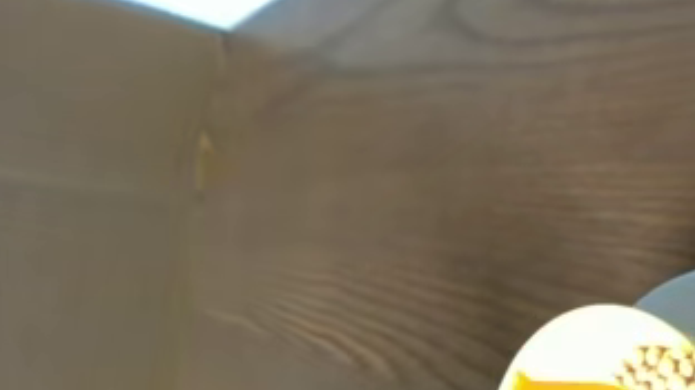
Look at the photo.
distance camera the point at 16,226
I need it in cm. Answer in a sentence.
Seen from the camera, the point at 16,226 lies at a depth of 85.7 cm.
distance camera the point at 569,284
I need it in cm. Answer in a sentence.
Seen from the camera, the point at 569,284 lies at a depth of 34.9 cm.
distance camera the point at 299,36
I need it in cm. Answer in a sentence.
Seen from the camera, the point at 299,36 lies at a depth of 73.1 cm.
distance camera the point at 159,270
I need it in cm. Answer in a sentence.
Seen from the camera, the point at 159,270 lies at a depth of 91.5 cm.
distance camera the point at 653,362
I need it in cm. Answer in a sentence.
Seen from the camera, the point at 653,362 lies at a depth of 19.8 cm.
